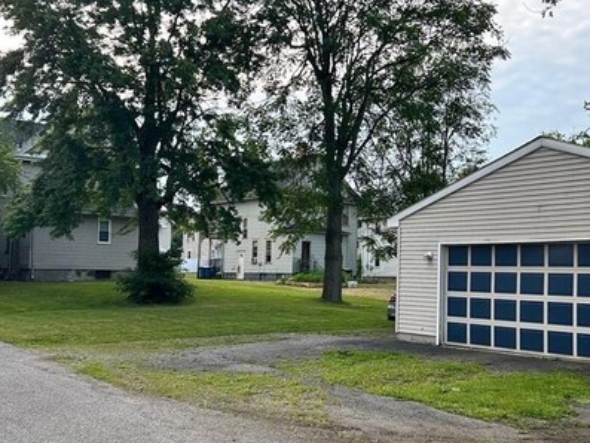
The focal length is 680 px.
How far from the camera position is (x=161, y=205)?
25430mm

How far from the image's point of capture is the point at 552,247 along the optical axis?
40.8 ft

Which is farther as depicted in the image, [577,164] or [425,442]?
[577,164]

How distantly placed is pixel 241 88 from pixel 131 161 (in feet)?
18.5

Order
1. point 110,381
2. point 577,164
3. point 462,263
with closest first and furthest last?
point 110,381 → point 577,164 → point 462,263

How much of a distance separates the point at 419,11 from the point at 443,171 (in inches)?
245

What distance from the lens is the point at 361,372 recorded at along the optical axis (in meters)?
10.4

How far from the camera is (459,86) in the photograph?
2602 centimetres

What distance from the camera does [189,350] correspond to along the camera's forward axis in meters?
13.5

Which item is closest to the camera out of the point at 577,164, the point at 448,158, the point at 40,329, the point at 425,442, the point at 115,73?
the point at 425,442

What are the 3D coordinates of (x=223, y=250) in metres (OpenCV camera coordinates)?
(-4.95, 2.04, 47.81)

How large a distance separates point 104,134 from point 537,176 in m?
16.1

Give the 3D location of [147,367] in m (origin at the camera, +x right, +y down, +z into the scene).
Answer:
(-2.38, 2.38, 11.14)

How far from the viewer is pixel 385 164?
26.8 m

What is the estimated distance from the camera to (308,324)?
1862cm

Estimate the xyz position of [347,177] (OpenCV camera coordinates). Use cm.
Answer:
(210, -175, 2717)

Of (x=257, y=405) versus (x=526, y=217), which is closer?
(x=257, y=405)

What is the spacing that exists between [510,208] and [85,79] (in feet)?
51.2

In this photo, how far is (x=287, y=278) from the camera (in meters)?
40.9

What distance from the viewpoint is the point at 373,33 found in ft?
84.8

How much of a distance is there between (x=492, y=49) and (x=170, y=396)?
73.3 feet

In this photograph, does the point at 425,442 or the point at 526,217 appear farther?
the point at 526,217

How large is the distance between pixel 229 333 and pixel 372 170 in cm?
1230
